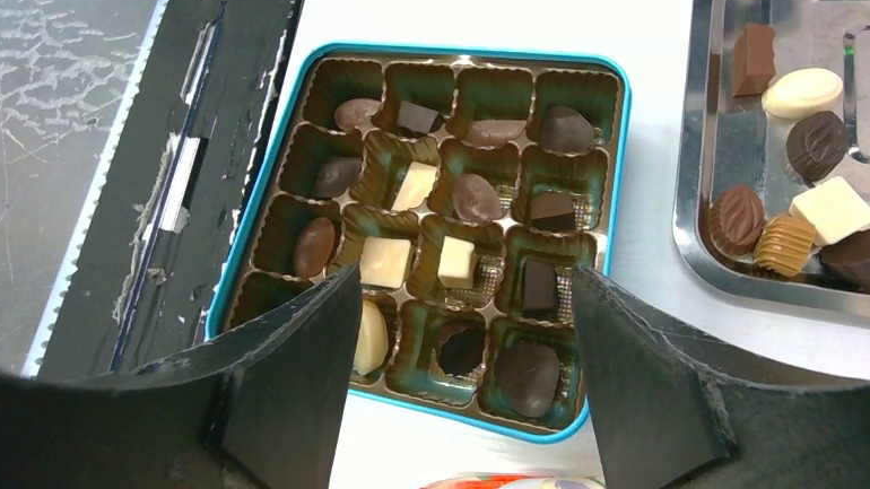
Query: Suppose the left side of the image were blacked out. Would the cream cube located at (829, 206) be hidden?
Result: No.
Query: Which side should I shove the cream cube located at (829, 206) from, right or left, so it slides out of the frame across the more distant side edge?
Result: Right.
